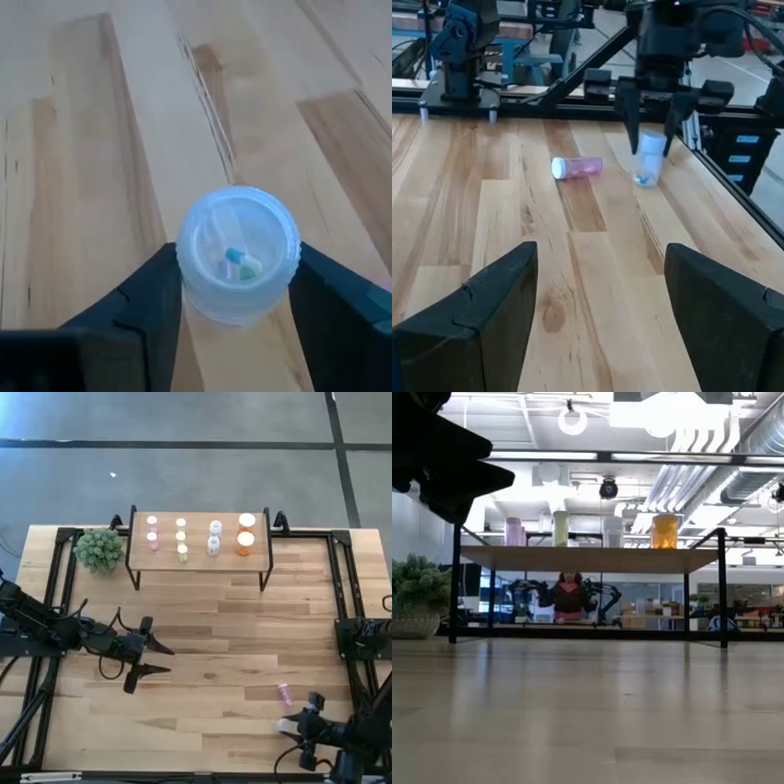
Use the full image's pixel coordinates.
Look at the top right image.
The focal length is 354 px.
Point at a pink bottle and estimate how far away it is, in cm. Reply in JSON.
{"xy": [577, 168], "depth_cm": 44.3}
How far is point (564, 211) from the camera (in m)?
0.385
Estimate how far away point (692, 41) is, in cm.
37.0
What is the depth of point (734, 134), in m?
0.668
